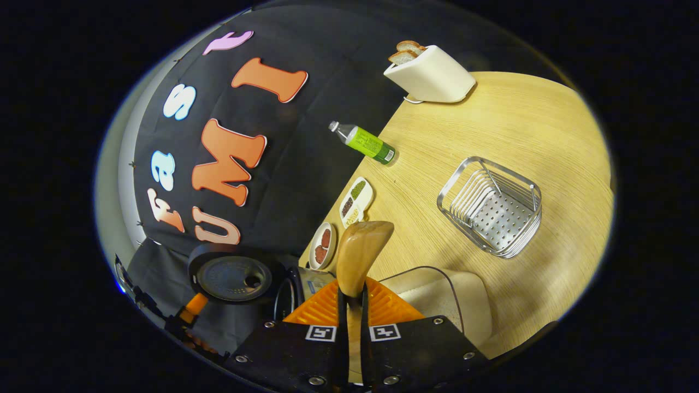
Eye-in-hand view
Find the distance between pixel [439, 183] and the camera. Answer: About 11.9 inches.
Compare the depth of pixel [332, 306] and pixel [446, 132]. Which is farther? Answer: Pixel [446, 132].
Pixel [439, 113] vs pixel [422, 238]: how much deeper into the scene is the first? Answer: About 2.5 inches.
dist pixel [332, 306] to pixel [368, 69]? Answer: About 29.2 inches.
